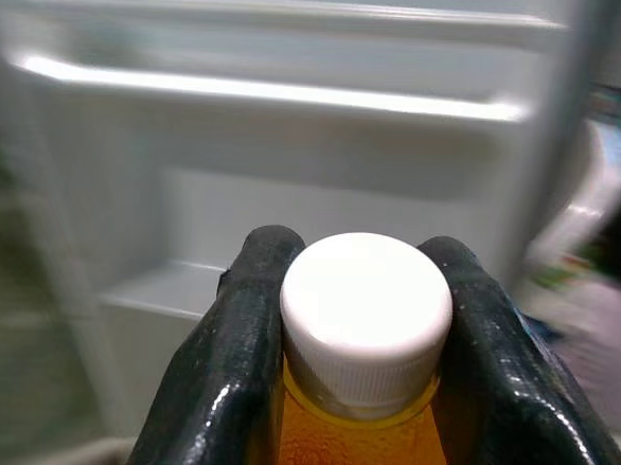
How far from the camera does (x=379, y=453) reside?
0.254 ft

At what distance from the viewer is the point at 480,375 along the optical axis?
0.060m

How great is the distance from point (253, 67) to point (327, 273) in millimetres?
244

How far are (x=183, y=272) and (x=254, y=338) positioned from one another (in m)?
0.396

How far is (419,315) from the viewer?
0.065m

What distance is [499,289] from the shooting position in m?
0.071

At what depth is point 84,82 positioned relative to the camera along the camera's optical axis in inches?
12.13

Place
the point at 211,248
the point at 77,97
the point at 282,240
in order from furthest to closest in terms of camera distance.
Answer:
1. the point at 211,248
2. the point at 77,97
3. the point at 282,240

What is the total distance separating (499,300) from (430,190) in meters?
0.287

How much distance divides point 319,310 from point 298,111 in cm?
24.8

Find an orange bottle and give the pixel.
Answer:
[354, 441]

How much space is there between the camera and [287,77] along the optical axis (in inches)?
10.95

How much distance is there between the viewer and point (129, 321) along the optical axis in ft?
1.410

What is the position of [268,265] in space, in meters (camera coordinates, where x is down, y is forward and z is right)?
(0.006, 0.076, -0.007)

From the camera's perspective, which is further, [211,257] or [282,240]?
[211,257]

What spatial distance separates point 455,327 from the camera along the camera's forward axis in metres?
0.068

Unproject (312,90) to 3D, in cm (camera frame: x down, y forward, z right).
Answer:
(-9.1, 27.8, 0.1)

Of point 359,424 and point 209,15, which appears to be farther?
point 209,15
